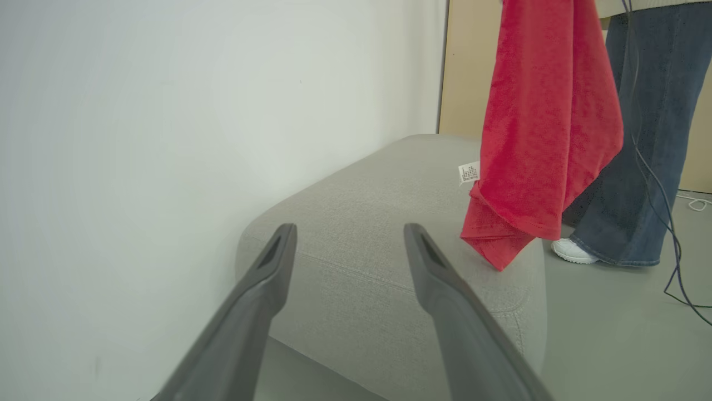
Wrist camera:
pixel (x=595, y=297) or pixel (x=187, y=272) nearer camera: pixel (x=187, y=272)
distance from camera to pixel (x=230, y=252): 0.617 meters
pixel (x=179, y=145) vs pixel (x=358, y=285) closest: pixel (x=358, y=285)
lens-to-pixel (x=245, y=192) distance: 0.626 meters
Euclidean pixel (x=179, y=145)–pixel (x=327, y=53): 0.483 meters
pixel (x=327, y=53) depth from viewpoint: 0.767 meters
